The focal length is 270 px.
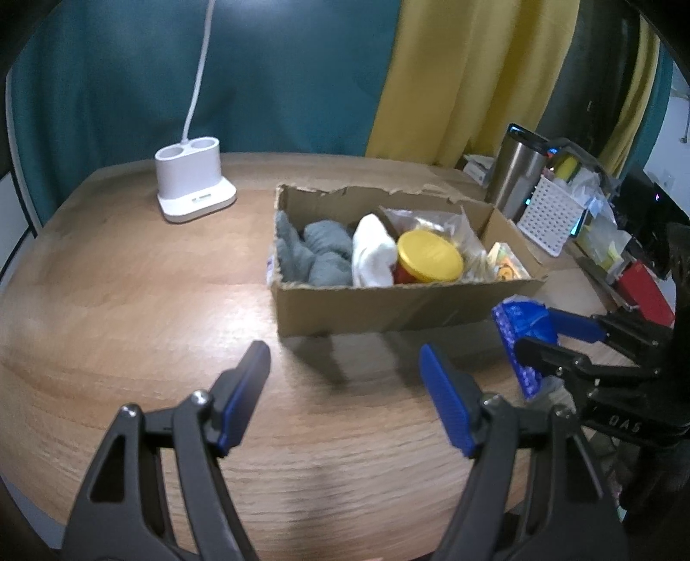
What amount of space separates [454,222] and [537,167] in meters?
0.293

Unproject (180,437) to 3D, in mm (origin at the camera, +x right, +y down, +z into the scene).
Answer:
(-45, 43, 53)

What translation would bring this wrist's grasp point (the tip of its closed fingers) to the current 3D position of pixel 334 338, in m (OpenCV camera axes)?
(-0.008, 0.013, 0.079)

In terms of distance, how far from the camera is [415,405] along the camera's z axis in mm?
179

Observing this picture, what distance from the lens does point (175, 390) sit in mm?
152

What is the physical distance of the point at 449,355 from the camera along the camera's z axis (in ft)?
0.699

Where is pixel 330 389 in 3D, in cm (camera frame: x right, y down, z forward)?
(-1.0, 7.9, 18.0)

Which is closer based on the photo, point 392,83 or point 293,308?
point 293,308

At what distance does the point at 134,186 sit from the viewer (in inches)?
12.53

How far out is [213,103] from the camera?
35.2 centimetres

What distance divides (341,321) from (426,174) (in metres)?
0.437

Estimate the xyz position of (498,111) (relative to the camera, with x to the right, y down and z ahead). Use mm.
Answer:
(379, -411, 471)

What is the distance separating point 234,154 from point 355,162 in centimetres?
24.0

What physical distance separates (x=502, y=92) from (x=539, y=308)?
23.33 inches

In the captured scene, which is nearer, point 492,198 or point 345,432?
point 345,432

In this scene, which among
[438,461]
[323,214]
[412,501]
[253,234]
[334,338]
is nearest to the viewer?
[412,501]

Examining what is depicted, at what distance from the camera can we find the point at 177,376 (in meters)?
0.159

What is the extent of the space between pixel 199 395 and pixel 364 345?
154 millimetres

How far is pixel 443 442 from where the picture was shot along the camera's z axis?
0.521 ft

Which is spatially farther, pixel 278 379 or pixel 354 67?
pixel 354 67

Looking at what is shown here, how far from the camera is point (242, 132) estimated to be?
41.5 cm

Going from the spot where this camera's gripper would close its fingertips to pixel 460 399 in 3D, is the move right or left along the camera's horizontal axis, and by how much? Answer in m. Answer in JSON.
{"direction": "right", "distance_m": 0.039}

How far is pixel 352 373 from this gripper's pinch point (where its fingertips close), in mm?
70

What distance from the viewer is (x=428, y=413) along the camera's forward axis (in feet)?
0.573

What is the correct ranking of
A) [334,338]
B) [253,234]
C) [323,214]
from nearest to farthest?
[334,338] < [323,214] < [253,234]

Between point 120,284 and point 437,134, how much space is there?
606 mm

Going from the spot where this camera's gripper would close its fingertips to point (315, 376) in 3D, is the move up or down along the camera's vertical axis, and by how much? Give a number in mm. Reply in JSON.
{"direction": "down", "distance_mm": 36}
